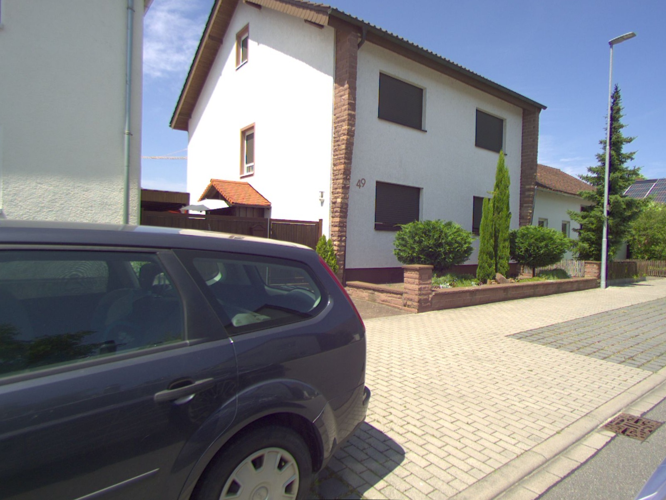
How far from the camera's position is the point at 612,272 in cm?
1424

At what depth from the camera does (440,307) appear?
8477 mm

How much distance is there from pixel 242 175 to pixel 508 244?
9118 millimetres

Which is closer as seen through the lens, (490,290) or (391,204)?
(490,290)

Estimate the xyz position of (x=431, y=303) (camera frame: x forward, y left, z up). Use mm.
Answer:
(8262, -1994, -1042)

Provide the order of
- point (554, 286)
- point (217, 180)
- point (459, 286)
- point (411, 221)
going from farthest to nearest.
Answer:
point (217, 180) > point (554, 286) > point (411, 221) > point (459, 286)

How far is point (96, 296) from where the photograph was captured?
285cm

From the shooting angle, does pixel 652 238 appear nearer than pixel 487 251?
No

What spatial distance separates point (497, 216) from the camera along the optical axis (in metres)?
12.2

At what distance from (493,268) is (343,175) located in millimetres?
5162

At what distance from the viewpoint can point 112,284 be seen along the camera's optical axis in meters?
2.87

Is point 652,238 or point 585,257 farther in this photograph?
point 652,238

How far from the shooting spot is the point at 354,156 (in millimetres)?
10812

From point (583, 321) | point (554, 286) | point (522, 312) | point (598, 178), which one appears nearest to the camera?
point (583, 321)

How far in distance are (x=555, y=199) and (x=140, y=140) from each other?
16465 mm

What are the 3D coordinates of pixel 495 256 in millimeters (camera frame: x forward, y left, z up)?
(11859, -4755, -194)

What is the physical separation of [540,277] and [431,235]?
5087 mm

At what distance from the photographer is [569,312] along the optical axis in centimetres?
850

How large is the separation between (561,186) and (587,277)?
6.53m

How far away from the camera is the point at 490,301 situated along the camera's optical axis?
9512mm

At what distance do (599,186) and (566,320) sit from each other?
8628 millimetres

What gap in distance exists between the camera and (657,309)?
914 centimetres

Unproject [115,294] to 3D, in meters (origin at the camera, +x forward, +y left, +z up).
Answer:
(2.68, 1.37, -0.27)
